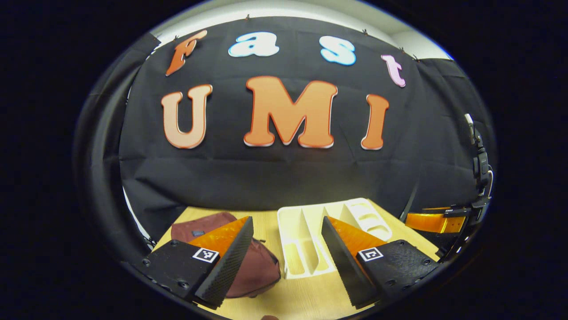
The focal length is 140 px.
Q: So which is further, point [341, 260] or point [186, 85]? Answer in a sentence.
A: Given point [341, 260] and point [186, 85], the farther one from the lens is point [186, 85].
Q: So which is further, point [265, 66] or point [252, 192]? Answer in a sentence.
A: Given point [265, 66] and point [252, 192], the farther one from the lens is point [252, 192].
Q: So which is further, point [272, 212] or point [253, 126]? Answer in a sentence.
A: Given point [272, 212] and point [253, 126], the farther one from the lens is point [272, 212].
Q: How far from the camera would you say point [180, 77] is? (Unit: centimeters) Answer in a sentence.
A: The estimated depth of point [180, 77] from the camera is 37.9 cm.
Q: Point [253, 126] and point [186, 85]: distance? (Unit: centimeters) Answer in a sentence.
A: The Euclidean distance from point [253, 126] to point [186, 85] measures 37.2 cm.
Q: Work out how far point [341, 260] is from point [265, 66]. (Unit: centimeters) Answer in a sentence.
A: Between point [341, 260] and point [265, 66], the distance is 61.2 cm.
